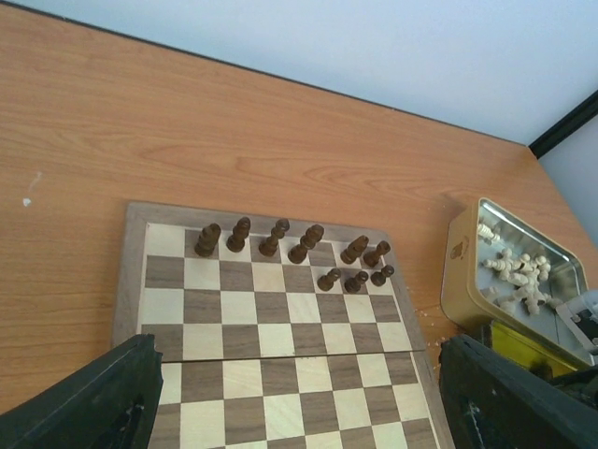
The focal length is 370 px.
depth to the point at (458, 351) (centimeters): 8.2
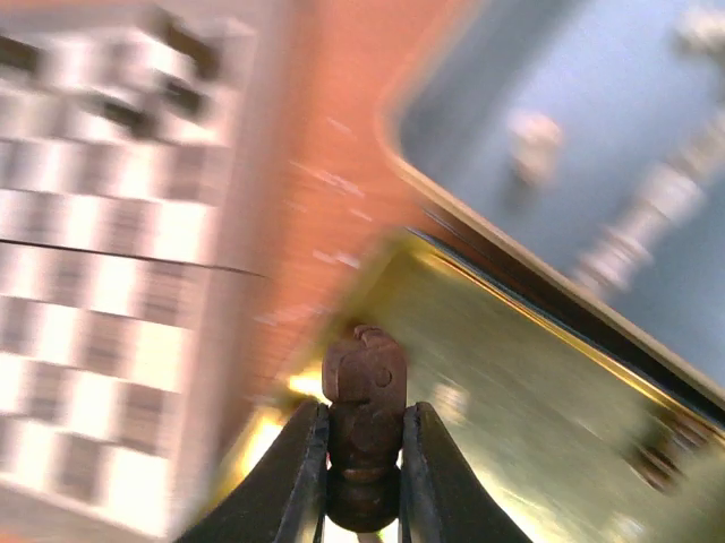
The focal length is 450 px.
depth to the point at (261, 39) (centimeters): 21.6
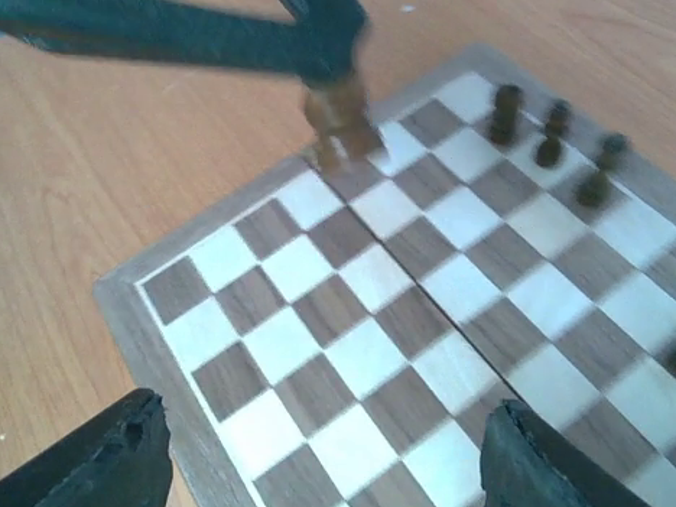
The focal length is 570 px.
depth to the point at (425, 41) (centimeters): 40.8
